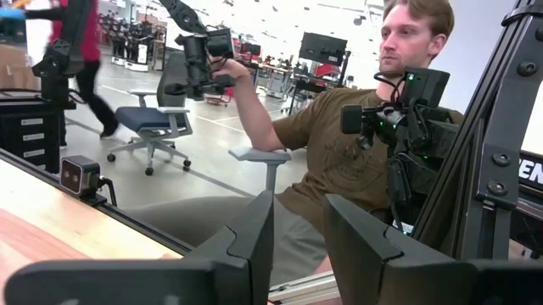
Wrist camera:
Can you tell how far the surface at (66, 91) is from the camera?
0.748 m

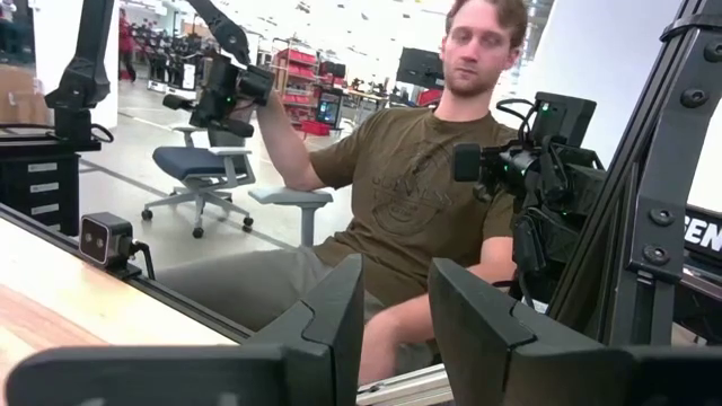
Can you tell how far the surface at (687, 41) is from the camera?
0.164 m

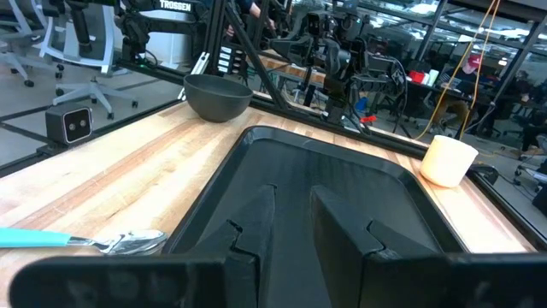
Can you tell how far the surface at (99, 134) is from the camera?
0.438 m

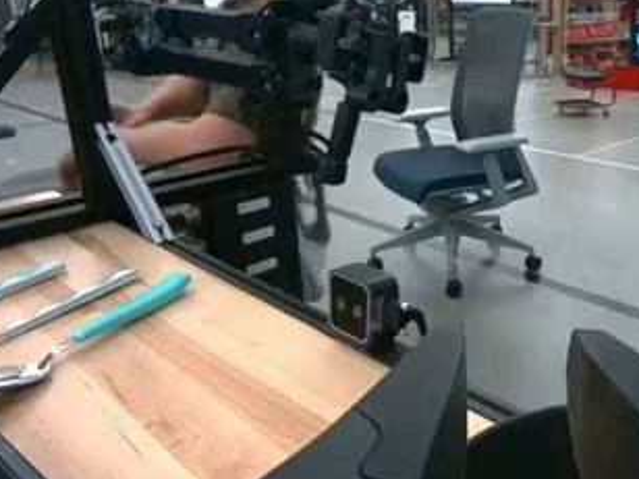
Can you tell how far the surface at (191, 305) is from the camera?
0.563 m

